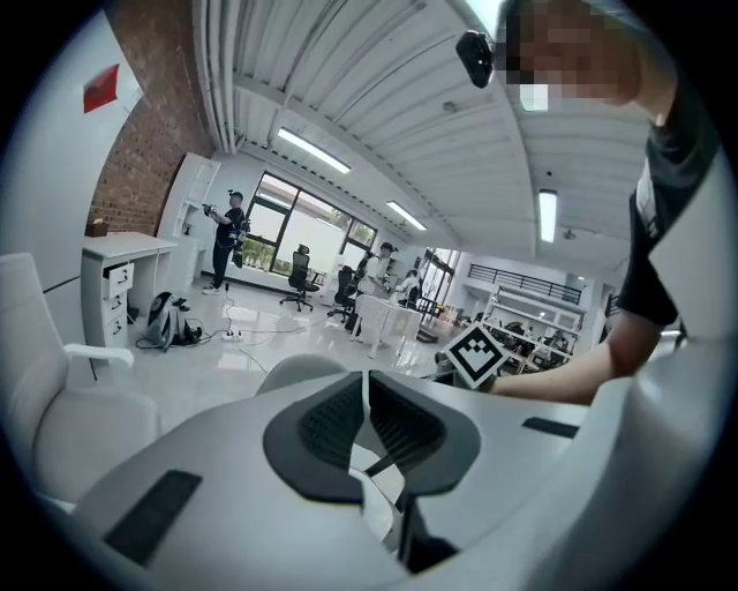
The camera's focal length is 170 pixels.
Q: How far does the camera sit from pixel column 468, row 204?
Options: 424cm | 159cm | 260cm
A: 260cm
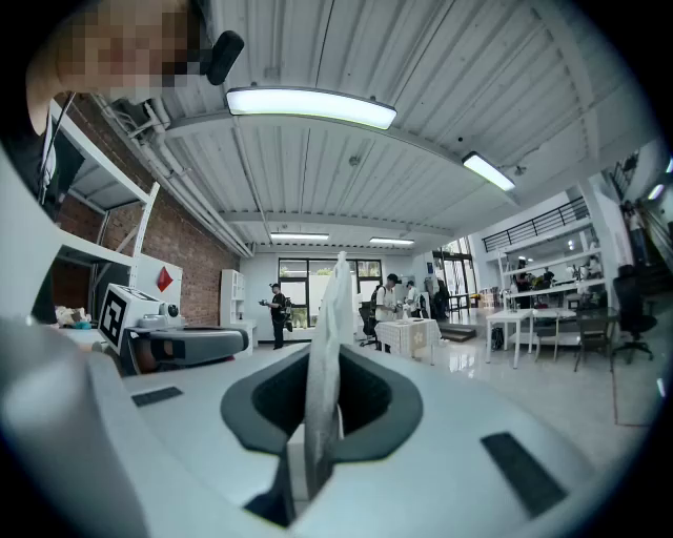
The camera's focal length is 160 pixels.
Q: How far does the camera sit from pixel column 416, row 154?
Options: 294cm | 82cm | 558cm | 155cm
A: 155cm
